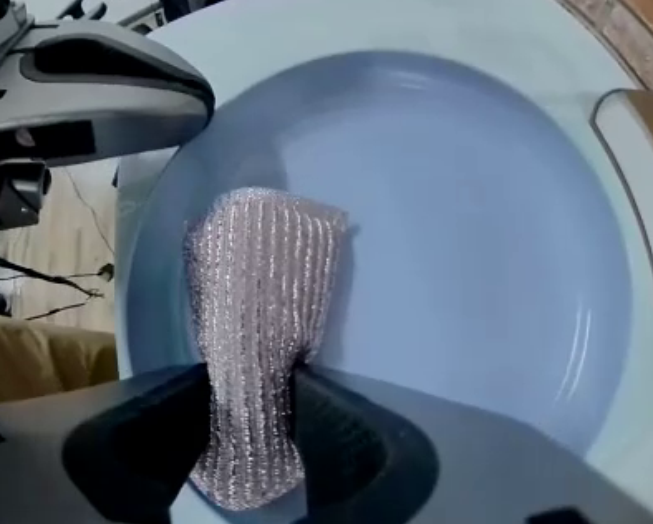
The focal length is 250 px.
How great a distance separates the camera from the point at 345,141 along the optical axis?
13.8 centimetres

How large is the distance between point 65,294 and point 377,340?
1.488m

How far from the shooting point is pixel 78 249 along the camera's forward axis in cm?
86.2

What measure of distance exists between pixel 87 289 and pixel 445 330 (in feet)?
4.482

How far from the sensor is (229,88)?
154 millimetres

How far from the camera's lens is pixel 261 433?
8.4cm

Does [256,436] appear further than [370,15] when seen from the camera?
No

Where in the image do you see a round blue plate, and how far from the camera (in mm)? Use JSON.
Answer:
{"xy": [461, 246], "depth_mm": 129}

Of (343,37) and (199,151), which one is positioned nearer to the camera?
(199,151)

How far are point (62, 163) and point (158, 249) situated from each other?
0.060 meters

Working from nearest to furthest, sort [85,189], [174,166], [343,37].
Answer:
1. [174,166]
2. [343,37]
3. [85,189]

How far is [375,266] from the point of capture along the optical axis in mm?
128

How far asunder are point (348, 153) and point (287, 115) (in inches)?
1.61

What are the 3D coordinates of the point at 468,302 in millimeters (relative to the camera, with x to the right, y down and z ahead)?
(71, 20, 124)

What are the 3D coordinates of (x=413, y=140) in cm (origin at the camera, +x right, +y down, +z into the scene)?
(5.3, -6.8, 13.8)

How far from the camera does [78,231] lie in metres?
0.879

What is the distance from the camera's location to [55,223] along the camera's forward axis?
0.884 meters

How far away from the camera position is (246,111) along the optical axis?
0.371ft

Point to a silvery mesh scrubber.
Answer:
(257, 297)
